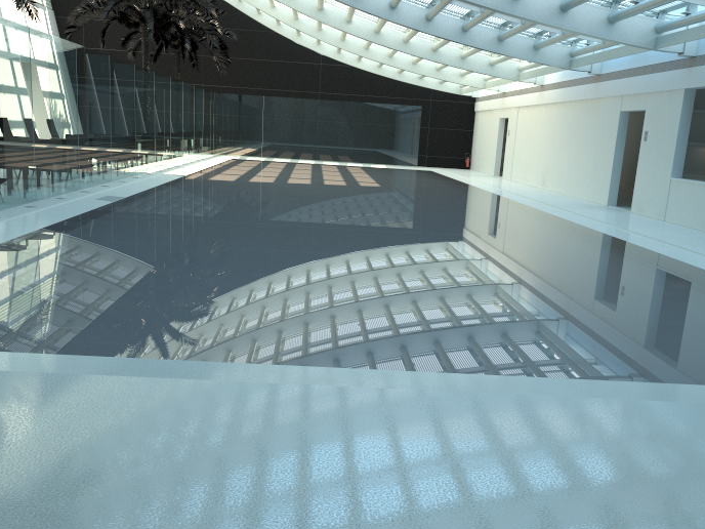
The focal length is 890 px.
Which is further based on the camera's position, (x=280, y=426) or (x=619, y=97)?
(x=619, y=97)

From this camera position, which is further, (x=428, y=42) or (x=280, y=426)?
(x=428, y=42)

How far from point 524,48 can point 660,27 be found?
645 cm

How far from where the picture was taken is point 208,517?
10.6 ft

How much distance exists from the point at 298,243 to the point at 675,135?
10359 millimetres

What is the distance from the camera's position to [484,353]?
635 centimetres

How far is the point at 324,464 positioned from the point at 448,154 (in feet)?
131

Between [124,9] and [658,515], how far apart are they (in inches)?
1164

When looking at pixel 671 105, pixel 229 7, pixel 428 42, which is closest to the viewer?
pixel 671 105

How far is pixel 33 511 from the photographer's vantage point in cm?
320

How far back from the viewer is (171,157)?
29.2m

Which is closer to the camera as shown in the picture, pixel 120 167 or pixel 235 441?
pixel 235 441

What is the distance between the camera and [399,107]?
41.5 m

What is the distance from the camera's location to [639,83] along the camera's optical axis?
836 inches

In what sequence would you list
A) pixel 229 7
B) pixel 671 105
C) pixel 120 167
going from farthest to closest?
pixel 229 7 → pixel 120 167 → pixel 671 105

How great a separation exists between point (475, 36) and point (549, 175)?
6367 millimetres

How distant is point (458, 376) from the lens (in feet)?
18.5

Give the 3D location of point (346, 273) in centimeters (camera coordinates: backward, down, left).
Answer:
(-965, 10, 6)

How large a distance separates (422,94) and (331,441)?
130ft

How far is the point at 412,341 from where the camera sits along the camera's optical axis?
21.5 feet

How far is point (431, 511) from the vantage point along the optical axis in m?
3.41

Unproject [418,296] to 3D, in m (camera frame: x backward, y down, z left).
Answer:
(-8.48, 0.31, -0.62)

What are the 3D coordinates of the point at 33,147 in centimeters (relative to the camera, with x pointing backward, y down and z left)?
(-1478, -184, 511)
